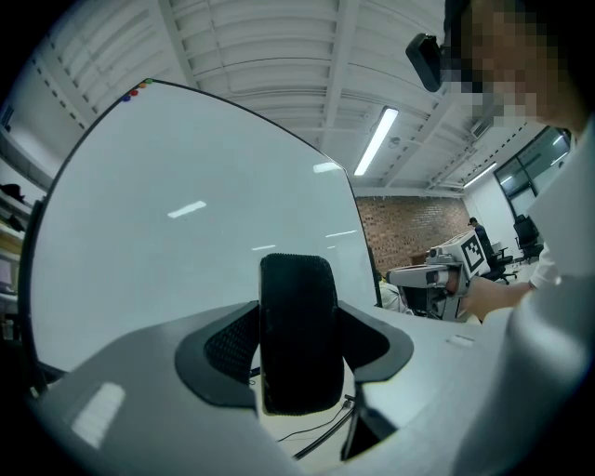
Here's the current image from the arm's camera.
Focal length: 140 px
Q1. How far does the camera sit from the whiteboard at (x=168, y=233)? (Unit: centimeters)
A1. The whiteboard at (x=168, y=233) sits about 22.8 centimeters away.

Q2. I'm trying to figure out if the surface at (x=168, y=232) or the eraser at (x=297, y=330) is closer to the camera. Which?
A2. It looks like the eraser at (x=297, y=330) is nearer.

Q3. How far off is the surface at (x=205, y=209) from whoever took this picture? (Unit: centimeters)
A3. Depth: 29.5 centimeters.

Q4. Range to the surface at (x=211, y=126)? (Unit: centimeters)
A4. Somewhere near 36.2 centimeters.

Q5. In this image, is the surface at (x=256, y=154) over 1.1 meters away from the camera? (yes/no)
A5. no

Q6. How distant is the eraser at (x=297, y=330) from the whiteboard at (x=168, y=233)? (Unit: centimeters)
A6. Just about 30.9 centimeters.

